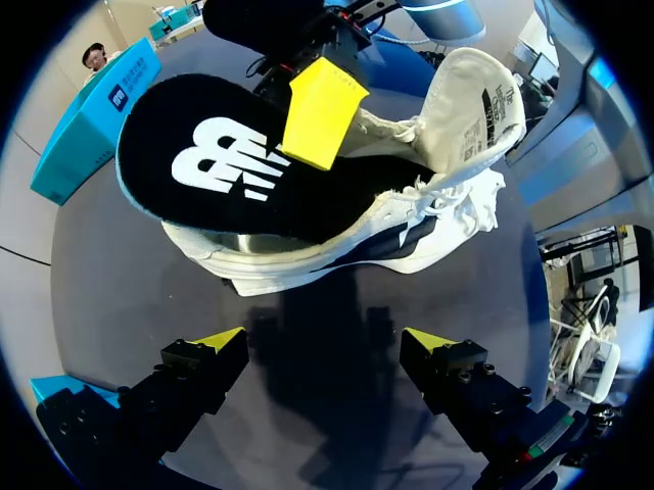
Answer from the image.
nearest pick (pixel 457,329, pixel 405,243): pixel 405,243
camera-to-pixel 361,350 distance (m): 0.180
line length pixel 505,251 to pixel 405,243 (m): 0.183
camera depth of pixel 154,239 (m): 0.196
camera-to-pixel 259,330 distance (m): 0.182
